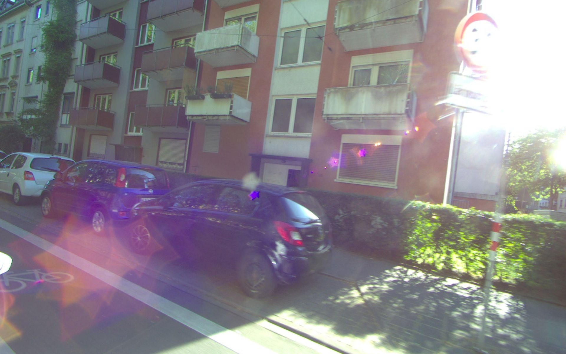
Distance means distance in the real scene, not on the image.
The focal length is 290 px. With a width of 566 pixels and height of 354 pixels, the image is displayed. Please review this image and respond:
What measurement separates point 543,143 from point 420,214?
137 ft

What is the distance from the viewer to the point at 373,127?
9613mm

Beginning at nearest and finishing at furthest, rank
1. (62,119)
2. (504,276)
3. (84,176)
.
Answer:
(504,276)
(84,176)
(62,119)

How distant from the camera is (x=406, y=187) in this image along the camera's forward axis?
9.17 meters

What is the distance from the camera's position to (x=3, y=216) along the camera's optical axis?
22.0 ft

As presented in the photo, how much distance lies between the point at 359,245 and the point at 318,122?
515 cm

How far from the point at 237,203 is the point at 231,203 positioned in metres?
0.09

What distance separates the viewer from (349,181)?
10090 millimetres

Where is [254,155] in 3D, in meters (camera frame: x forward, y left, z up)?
(11.50, 1.18, 1.12)

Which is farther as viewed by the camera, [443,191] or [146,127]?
[146,127]

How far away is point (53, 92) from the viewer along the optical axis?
22.0 metres

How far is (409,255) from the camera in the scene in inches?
278

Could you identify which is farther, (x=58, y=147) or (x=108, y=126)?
(x=58, y=147)

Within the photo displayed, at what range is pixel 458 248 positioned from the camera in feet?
19.0

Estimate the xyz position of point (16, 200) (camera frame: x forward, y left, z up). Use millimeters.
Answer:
(8301, 7627, -432)

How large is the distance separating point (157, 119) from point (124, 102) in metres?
5.71

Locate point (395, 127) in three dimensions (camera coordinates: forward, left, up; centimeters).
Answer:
(923, -351, 174)

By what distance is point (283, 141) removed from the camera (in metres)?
11.8

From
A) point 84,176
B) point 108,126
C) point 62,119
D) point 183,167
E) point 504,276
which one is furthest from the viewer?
point 62,119

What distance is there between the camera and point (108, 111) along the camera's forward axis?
18.5 m

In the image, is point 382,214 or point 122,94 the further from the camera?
point 122,94

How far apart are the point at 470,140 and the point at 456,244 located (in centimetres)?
2309

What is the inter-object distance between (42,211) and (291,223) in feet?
22.4
